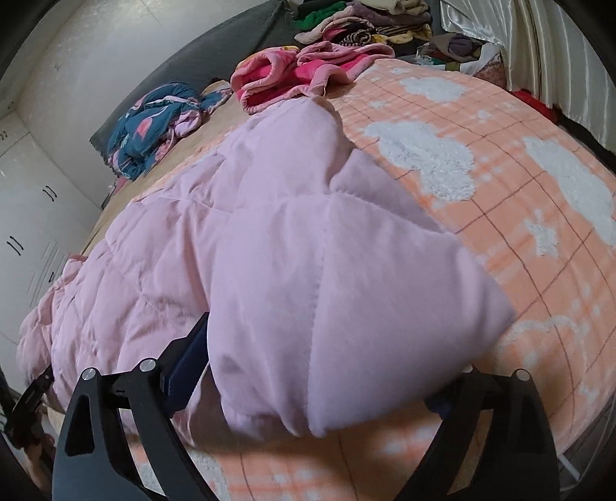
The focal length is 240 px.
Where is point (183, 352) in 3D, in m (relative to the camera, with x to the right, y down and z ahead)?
(-0.046, 0.037, 0.074)

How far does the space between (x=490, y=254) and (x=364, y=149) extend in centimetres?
19.2

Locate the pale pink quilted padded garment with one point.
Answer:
[269, 250]

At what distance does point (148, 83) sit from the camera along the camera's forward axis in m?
1.24

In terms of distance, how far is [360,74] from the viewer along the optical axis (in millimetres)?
456

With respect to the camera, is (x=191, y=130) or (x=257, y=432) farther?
(x=191, y=130)

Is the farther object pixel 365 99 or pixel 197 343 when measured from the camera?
pixel 365 99

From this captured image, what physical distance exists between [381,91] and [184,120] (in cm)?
95.1

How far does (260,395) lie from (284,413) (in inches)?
0.43

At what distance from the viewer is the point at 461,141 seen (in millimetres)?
203

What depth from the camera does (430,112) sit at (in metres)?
0.26

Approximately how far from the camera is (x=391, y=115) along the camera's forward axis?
0.955ft

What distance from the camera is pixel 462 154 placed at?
7.59 inches

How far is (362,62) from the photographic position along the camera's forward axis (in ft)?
1.53

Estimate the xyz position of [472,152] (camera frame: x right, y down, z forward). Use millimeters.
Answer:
(175, -107, 188)

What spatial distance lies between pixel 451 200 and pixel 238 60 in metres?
1.97

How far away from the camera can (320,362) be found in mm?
63

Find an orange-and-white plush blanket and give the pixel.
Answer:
(519, 238)

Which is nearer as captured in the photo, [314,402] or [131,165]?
[314,402]
